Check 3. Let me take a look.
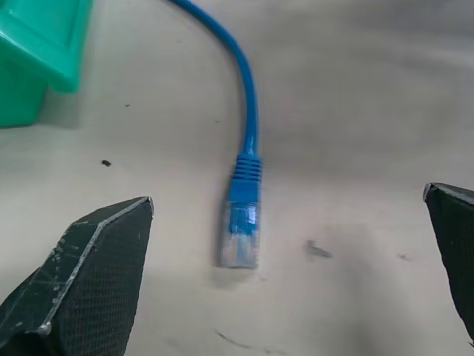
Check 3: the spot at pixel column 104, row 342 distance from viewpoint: 7.1 cm
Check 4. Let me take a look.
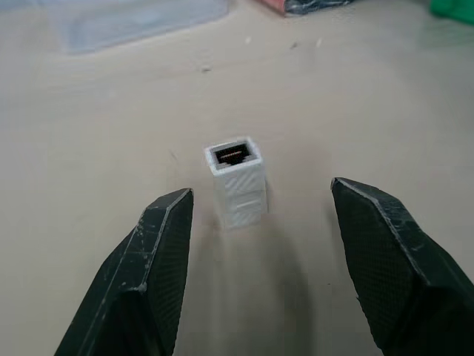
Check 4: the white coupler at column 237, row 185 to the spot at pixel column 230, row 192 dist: 0.4 cm
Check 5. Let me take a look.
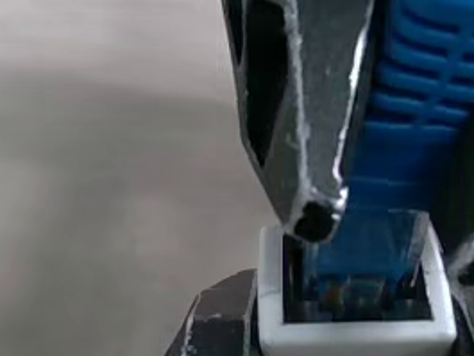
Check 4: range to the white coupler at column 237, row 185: 10.8 cm
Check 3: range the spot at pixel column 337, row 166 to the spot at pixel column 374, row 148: 1.7 cm
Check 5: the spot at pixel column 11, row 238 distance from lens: 13.6 cm
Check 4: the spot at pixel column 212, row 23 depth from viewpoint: 31.8 cm
